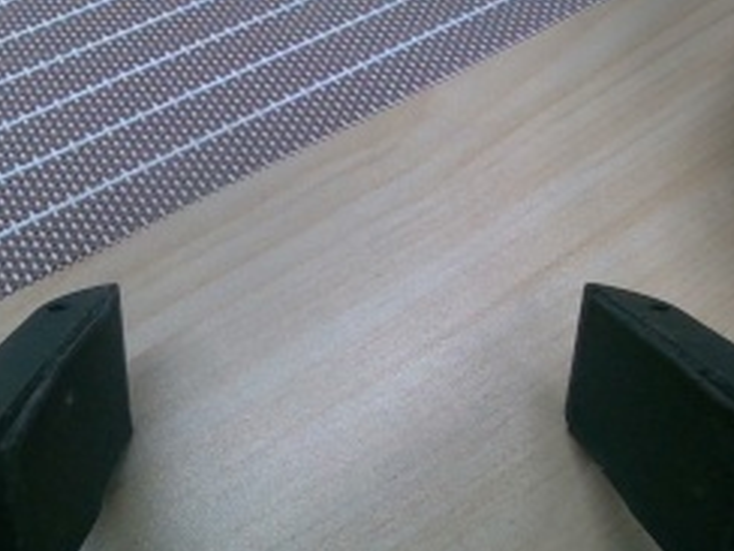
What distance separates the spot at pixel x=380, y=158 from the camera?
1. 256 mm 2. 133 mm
2
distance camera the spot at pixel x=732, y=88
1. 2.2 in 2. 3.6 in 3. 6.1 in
3
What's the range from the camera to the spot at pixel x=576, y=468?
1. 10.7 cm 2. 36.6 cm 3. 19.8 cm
1
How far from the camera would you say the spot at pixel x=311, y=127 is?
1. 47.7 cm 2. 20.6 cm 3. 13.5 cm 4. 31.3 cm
3
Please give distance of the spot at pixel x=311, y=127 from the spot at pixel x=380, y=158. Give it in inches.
0.6 in
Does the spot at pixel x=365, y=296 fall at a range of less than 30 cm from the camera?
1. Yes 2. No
1
